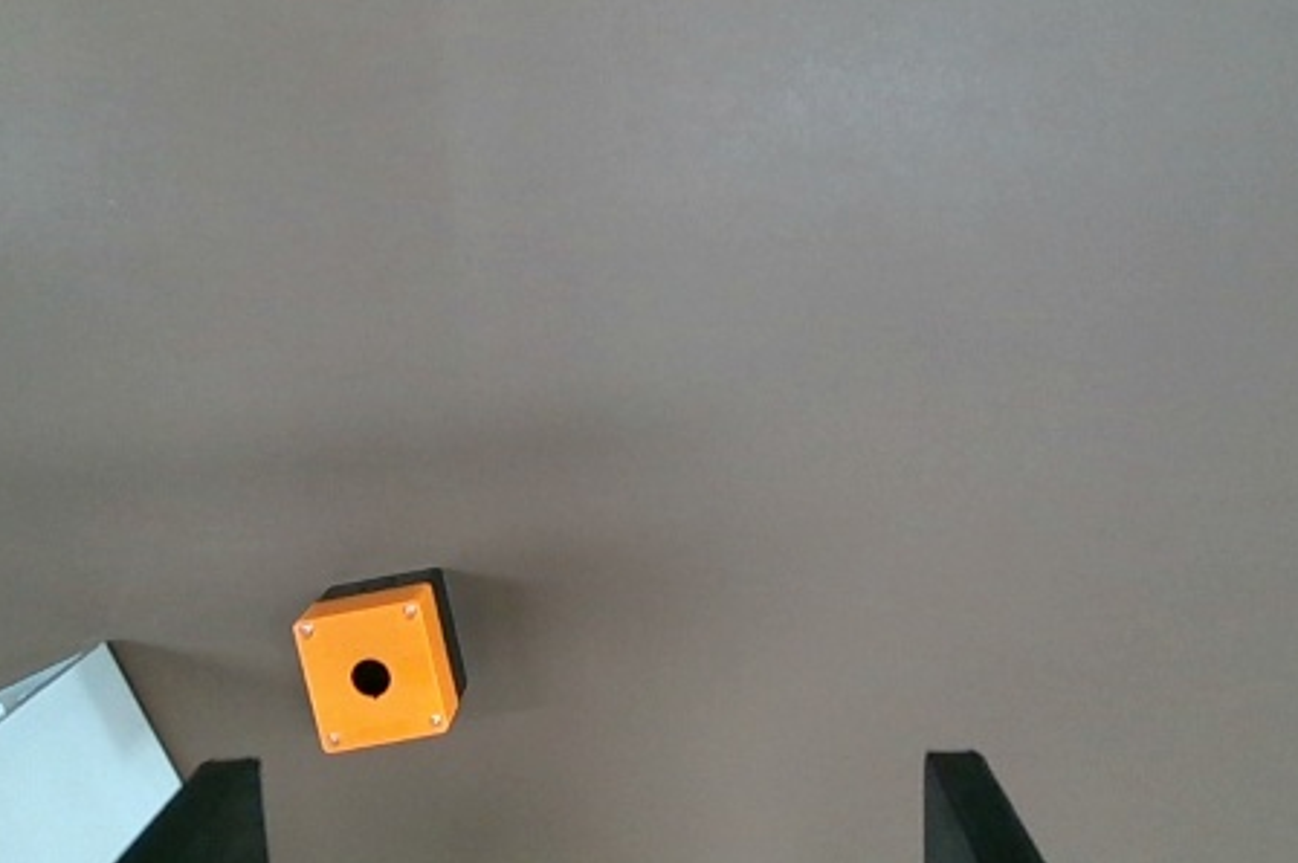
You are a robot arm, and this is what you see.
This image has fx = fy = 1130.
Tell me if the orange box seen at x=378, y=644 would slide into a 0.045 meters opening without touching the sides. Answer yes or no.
no
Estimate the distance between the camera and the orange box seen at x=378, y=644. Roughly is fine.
approx. 0.61 meters
